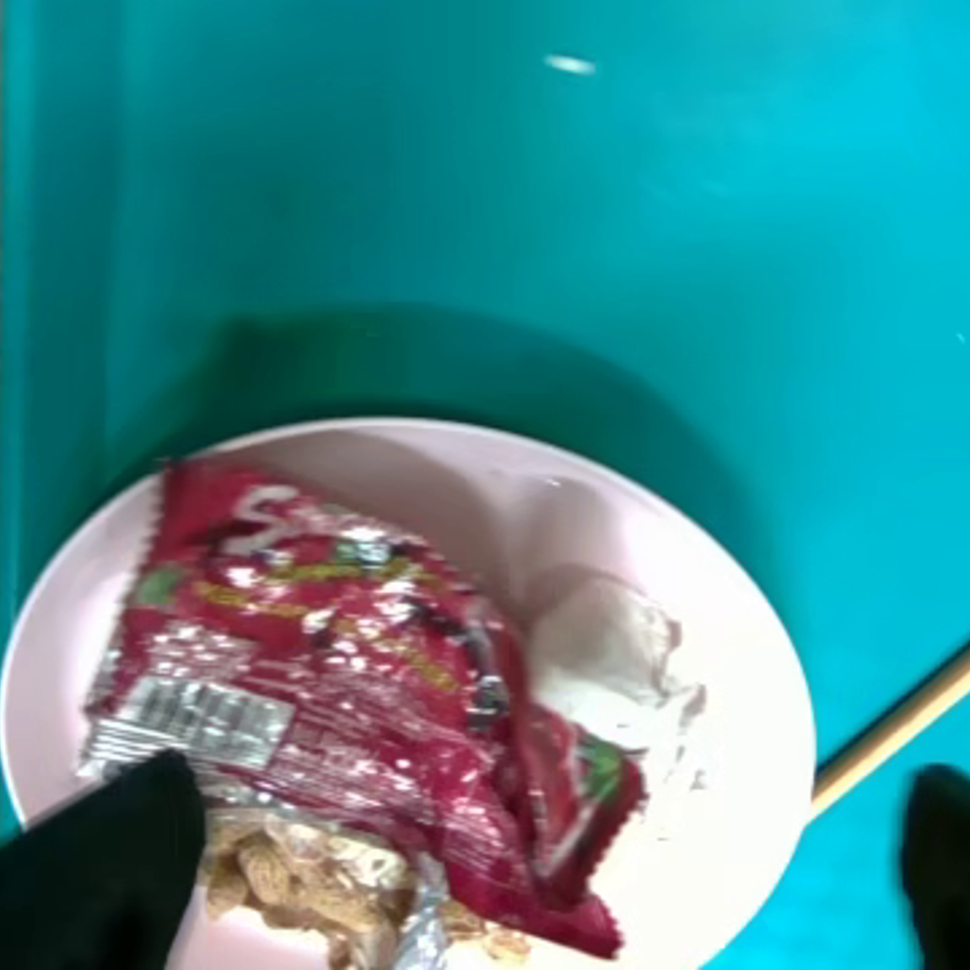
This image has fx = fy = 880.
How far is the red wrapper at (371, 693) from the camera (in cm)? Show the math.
Real span ≈ 11.0 cm
Edge pixels: (130, 598), (639, 799)
Span in pixels = √((639 - 130)² + (799 - 598)²) = 547 px
Depth = focal length · real span / span in pixels = 880 · 11.0 / 547 = 17.7 cm
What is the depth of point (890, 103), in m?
0.16
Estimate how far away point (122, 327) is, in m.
0.18
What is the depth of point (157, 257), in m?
0.17
